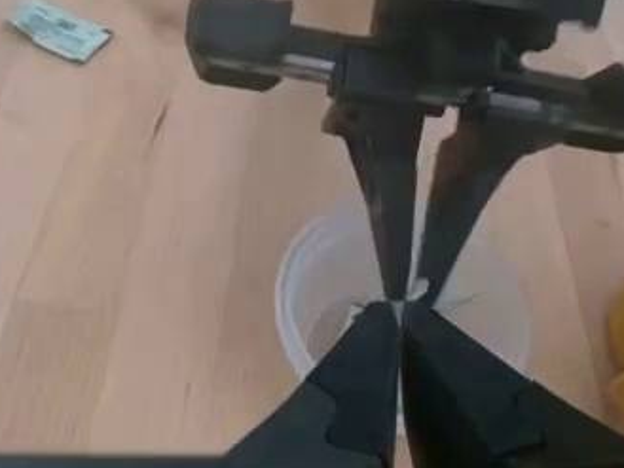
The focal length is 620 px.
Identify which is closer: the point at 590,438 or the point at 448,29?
the point at 590,438

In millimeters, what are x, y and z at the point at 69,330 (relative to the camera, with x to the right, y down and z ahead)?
(-106, 42, 272)

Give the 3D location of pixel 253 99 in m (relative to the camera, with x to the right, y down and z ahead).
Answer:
(-0.035, -0.082, 0.376)

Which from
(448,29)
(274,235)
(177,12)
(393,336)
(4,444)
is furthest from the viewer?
(177,12)

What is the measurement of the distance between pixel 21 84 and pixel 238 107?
12.1cm

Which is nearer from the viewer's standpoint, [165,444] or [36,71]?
[165,444]

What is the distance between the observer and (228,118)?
0.363m

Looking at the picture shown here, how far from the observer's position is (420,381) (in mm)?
86

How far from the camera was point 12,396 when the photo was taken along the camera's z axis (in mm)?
252

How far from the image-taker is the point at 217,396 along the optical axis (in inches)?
10.46

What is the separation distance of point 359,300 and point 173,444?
0.356ft

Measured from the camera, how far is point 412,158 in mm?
209

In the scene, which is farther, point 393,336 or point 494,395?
point 393,336

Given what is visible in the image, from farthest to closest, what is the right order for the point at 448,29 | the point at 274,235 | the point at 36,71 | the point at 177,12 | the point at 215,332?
1. the point at 177,12
2. the point at 36,71
3. the point at 274,235
4. the point at 215,332
5. the point at 448,29

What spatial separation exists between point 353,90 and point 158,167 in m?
0.165

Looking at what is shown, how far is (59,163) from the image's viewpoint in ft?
1.068

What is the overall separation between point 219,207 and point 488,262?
0.461 feet

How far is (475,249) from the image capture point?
27.7 cm

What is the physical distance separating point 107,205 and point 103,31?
136 millimetres

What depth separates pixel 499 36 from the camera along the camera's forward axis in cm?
19.8

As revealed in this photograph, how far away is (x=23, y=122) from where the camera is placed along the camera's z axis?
0.337 metres

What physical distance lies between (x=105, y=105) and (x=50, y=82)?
35mm

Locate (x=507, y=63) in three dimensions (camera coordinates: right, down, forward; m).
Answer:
(0.067, -0.059, 0.209)
